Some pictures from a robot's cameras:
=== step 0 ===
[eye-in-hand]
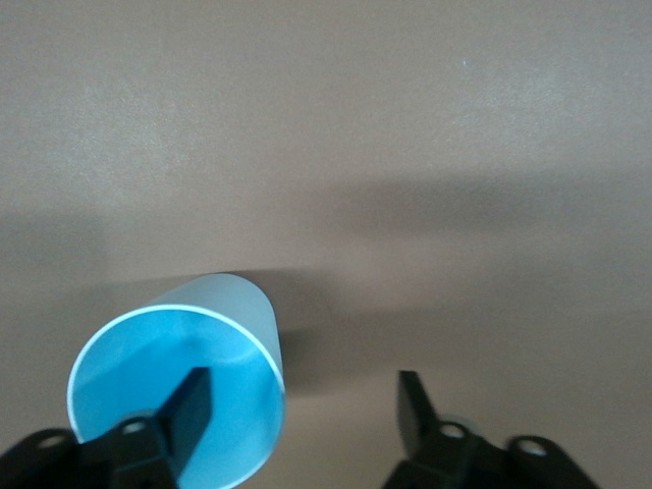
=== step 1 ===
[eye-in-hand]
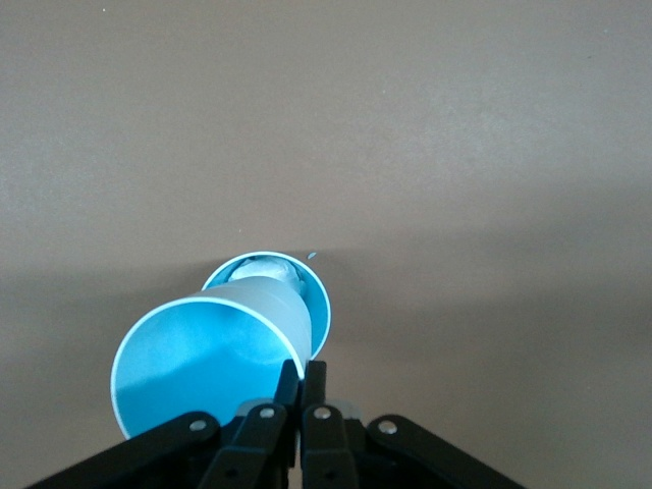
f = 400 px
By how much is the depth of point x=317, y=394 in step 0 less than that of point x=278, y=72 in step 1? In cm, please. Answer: 5.3
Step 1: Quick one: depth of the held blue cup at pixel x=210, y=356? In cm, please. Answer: 20.0
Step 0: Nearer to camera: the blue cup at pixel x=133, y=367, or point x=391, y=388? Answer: blue cup at pixel x=133, y=367
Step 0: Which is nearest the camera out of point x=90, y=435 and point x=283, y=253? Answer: point x=90, y=435
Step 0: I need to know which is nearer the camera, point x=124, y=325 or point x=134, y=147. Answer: point x=124, y=325
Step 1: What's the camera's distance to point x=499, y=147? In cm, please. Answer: 31.8
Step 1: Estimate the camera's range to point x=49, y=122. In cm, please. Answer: 27.0
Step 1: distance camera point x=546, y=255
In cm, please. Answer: 33.5
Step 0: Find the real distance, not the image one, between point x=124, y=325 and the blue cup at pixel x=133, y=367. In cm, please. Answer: 3.1
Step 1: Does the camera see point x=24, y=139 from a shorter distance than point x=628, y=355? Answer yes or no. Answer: yes
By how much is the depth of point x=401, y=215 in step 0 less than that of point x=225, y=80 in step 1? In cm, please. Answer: 6.7
